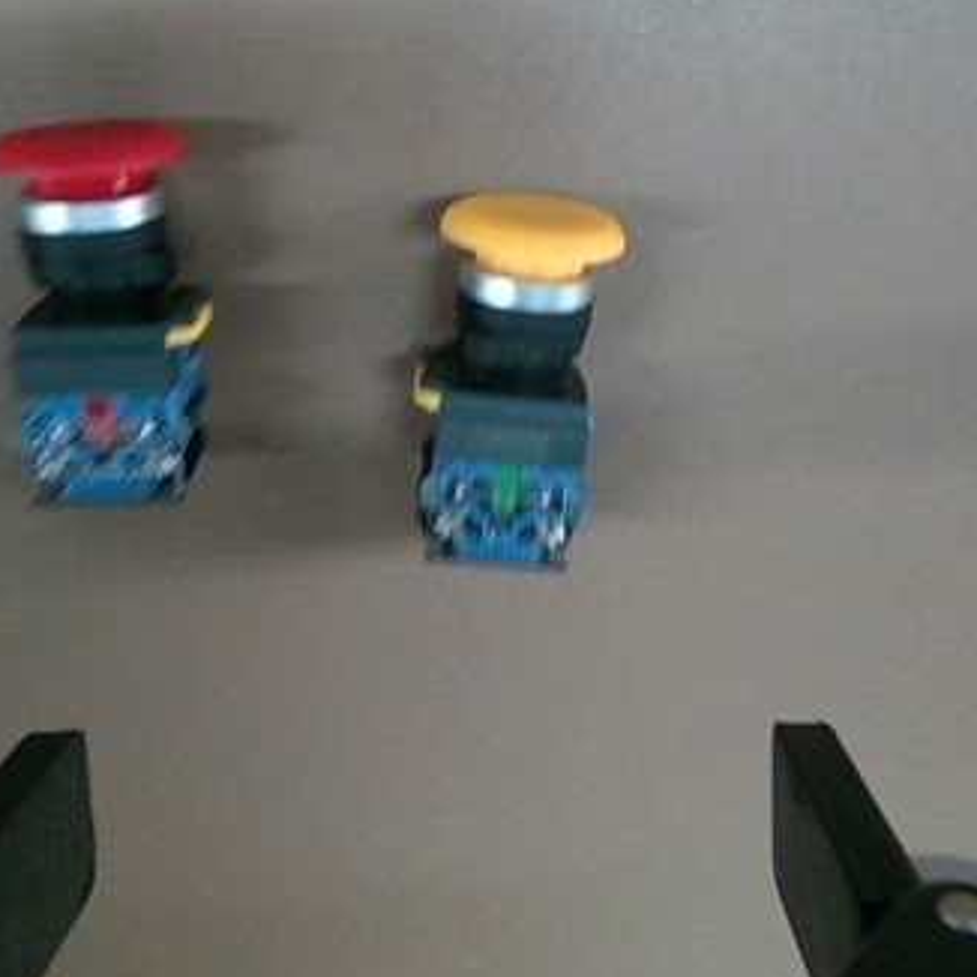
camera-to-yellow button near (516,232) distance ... 9 inches
